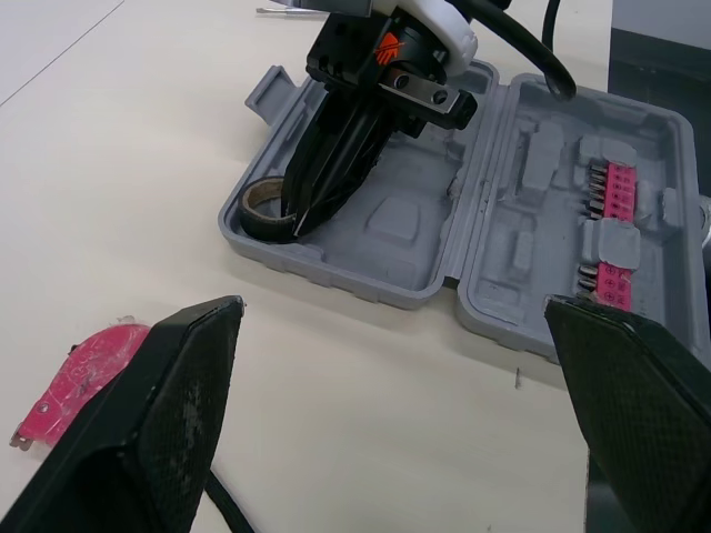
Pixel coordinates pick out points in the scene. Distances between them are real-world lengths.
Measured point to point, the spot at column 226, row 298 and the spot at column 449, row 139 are 22.1 centimeters apart.
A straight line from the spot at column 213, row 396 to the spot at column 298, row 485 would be 12.2 centimeters long.
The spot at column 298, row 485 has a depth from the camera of 18.4 centimeters.
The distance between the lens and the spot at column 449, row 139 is 27.9 centimeters.
